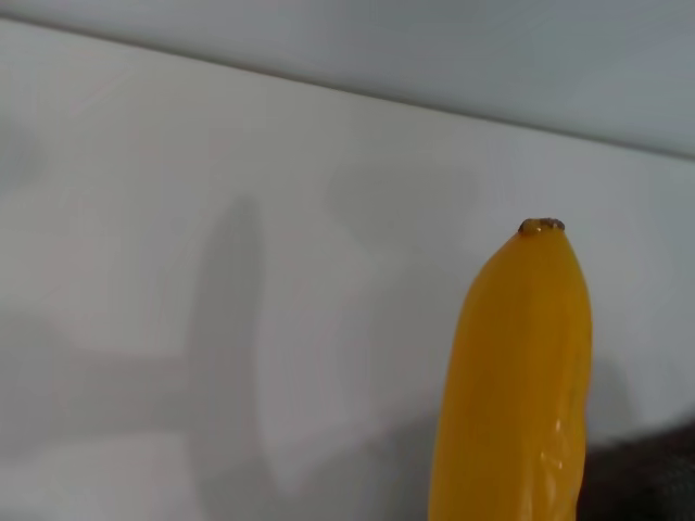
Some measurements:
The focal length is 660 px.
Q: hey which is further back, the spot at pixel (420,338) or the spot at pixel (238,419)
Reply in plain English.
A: The spot at pixel (420,338) sits farther back.
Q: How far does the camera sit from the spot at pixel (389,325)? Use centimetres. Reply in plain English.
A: About 40.1 cm from the camera.
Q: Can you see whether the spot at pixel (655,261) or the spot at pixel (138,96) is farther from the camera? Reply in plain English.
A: The spot at pixel (655,261) is more distant.
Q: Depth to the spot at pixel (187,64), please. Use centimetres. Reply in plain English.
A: 38.7 cm.
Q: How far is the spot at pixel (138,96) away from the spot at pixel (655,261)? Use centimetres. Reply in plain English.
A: Looks like 43.7 cm.
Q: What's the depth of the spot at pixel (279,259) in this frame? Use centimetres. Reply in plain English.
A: Depth: 37.6 cm.
